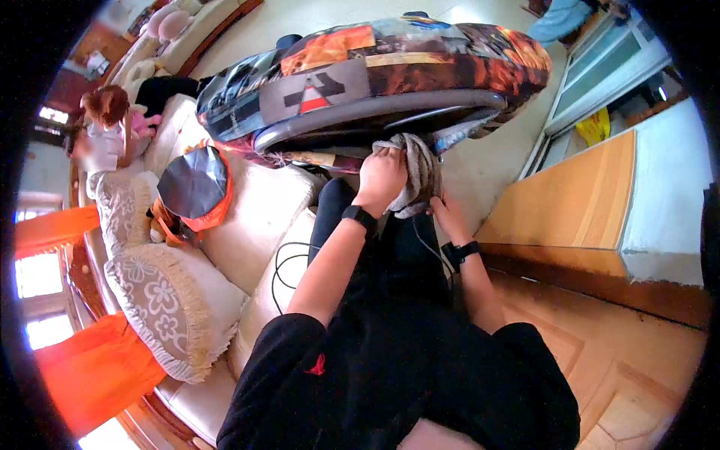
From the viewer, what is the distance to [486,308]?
0.38m

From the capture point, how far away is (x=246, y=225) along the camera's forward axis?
822 millimetres

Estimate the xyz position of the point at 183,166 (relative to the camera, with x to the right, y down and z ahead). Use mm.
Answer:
(-732, -300, 660)

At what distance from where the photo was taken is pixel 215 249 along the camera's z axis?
0.85 m

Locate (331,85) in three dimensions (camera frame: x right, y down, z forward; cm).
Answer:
(-4.6, -19.5, 23.9)

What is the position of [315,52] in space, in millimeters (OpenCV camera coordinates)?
(-69, -249, 222)

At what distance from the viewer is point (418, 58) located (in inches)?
8.56

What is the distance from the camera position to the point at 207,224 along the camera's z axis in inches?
29.11

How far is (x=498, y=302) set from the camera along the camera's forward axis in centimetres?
38.1

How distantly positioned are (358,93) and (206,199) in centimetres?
76.1

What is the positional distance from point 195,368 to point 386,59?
0.87 meters

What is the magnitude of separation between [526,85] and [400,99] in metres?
0.22

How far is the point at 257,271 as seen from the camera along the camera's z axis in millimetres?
817

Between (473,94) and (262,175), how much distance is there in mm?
753

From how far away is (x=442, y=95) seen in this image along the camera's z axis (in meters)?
0.26

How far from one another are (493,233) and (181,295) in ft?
3.85

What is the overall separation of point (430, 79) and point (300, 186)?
1.976 ft

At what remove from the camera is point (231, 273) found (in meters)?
0.83
